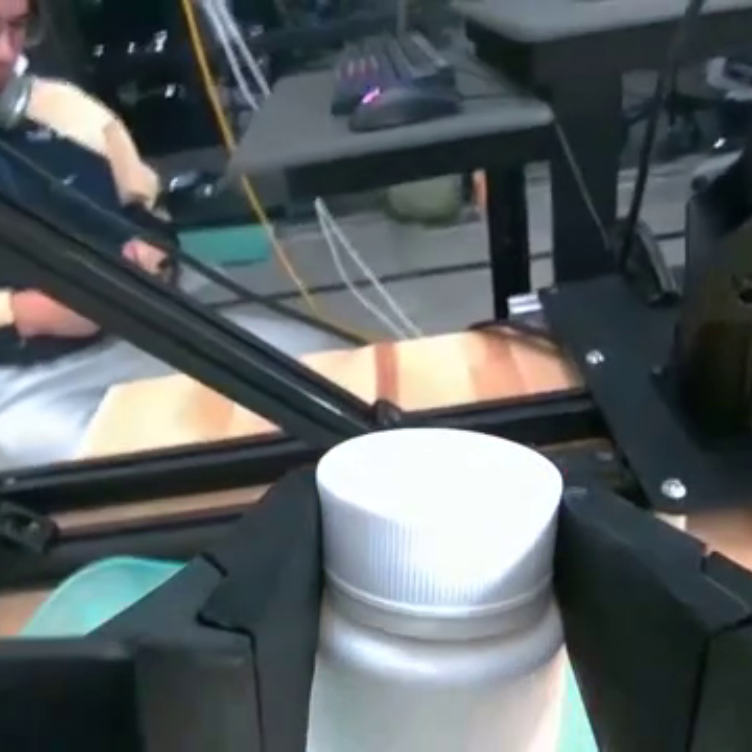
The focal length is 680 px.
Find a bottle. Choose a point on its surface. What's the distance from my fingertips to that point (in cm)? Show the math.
Where the fingertips would meet: pixel (446, 493), depth ≈ 10.9 cm
Bottle: pixel (439, 654), depth ≈ 8.3 cm
Ahead = object depth - fingertip depth = 8.3 - 10.9 = -2.6 cm
Right of the fingertips ≈ -0.3 cm
Down from the fingertips ≈ 1.5 cm
Distance = √(ahead² + right² + down²) = √((-2.6)² + (-0.3)² + 1.5²) = 3.0 cm
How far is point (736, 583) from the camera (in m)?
0.068
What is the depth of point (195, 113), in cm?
269.3
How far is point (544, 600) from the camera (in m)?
0.089
